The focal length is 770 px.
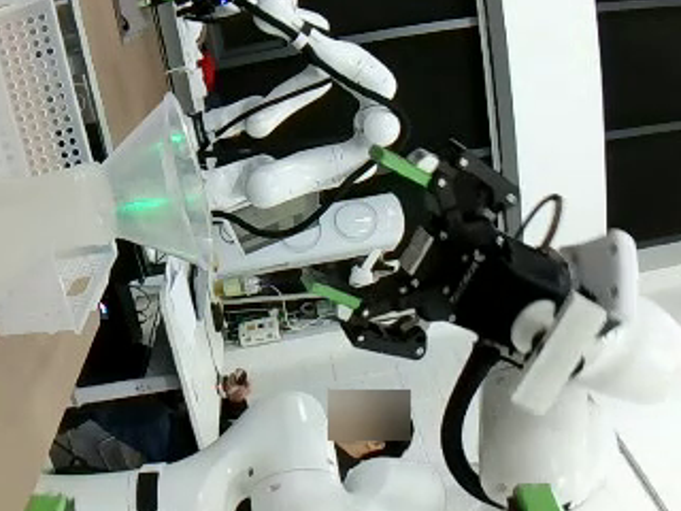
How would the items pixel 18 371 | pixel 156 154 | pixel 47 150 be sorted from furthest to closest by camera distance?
1. pixel 47 150
2. pixel 18 371
3. pixel 156 154

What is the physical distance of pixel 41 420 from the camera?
0.66 m

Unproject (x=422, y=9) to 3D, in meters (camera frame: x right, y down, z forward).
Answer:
(0.502, -1.476, 4.469)

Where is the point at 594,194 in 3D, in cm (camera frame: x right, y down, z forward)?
(165.1, -40.1, 482.2)

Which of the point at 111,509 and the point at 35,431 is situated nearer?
the point at 35,431

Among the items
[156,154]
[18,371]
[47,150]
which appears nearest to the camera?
[156,154]

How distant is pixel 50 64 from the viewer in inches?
28.73

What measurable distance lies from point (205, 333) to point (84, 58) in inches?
41.17

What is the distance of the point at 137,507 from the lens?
0.82 m

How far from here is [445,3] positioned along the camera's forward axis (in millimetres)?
4463

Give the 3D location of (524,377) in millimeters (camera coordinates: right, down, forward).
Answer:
(110, 72, 447)

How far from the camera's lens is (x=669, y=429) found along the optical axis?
3.60m

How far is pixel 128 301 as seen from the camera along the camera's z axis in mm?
2796

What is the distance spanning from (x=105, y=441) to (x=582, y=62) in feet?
11.63

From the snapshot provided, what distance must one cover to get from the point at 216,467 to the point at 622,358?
50.6 cm

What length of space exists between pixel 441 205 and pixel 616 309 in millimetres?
136

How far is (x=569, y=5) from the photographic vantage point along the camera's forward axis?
429.3 centimetres

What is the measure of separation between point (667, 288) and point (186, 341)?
147.49 inches

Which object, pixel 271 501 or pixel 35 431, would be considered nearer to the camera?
pixel 35 431

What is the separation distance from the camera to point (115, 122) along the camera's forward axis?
70.99 inches

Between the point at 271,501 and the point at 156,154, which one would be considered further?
the point at 271,501

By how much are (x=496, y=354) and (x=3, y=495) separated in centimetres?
39.9

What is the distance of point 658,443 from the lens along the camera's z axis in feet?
11.60
